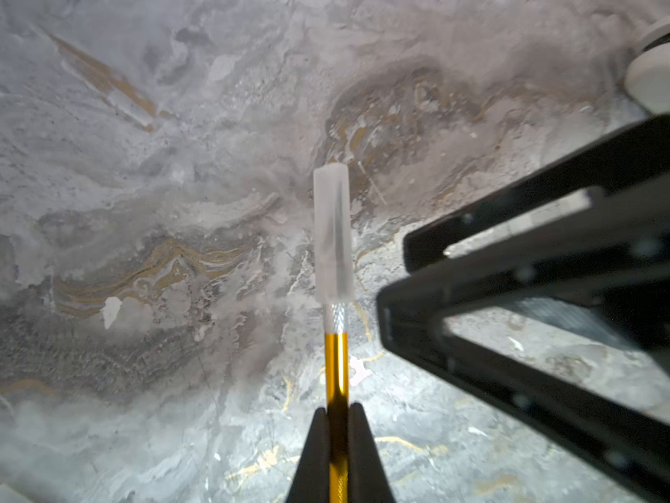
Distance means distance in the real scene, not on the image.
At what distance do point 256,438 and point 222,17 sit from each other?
190 millimetres

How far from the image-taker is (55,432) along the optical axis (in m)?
0.12

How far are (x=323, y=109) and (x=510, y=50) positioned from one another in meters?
0.13

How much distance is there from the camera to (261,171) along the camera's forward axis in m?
0.14

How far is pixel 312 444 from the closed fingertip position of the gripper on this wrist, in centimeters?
2.1

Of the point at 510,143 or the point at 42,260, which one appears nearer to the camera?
the point at 42,260

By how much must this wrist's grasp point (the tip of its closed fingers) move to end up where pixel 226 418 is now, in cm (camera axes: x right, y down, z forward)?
(-5.3, 2.1, 3.8)

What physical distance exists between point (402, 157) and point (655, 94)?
0.613 ft

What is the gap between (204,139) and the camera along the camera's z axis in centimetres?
13.5

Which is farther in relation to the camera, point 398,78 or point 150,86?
point 398,78

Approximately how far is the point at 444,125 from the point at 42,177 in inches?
7.66

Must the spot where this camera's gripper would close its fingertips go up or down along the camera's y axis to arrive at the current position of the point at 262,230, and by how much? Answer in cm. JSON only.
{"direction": "up", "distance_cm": 6.2}

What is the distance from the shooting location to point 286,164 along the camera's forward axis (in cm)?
14.2

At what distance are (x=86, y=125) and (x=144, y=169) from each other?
28 mm

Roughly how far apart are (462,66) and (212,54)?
0.454 feet

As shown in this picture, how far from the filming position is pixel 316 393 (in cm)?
14.1

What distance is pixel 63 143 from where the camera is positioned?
4.81 inches

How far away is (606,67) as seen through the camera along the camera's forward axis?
7.59 inches

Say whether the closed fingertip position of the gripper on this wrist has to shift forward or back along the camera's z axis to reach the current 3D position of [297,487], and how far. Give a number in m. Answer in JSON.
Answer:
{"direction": "back", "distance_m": 0.032}

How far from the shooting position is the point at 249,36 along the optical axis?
0.14 m

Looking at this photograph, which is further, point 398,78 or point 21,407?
point 398,78

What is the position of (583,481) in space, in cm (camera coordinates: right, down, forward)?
(16.1, 13.9, 17.7)

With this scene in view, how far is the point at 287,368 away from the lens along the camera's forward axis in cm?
13.9

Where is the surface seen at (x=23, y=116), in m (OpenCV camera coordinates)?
(-0.129, -0.052, 0.119)

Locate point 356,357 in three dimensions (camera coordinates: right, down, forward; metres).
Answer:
(0.011, 0.052, 0.147)
